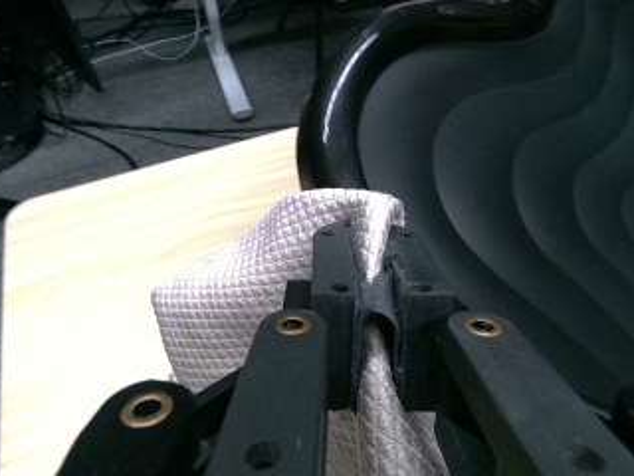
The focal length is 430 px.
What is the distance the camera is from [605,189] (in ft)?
0.556

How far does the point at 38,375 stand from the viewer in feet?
1.009

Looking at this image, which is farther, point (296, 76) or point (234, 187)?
point (296, 76)

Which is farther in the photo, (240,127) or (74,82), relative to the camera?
(74,82)

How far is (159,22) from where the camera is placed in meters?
1.798

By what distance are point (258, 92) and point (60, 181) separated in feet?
2.282

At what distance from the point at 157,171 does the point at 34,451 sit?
9.90 inches

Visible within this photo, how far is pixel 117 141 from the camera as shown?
138.0 cm

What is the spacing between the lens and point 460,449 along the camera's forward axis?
0.071m

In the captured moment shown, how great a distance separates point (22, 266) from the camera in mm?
362

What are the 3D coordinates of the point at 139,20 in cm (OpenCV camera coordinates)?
(-74.1, -90.9, 180.6)

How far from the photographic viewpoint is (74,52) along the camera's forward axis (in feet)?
4.204

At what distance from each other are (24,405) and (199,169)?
23.9 cm

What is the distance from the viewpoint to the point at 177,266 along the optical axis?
359mm

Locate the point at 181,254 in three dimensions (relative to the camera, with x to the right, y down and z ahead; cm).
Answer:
(-11.4, 1.4, 36.6)

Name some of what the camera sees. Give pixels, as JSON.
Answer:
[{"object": "white quilted cloth", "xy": [246, 298]}]

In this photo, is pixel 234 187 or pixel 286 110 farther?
pixel 286 110
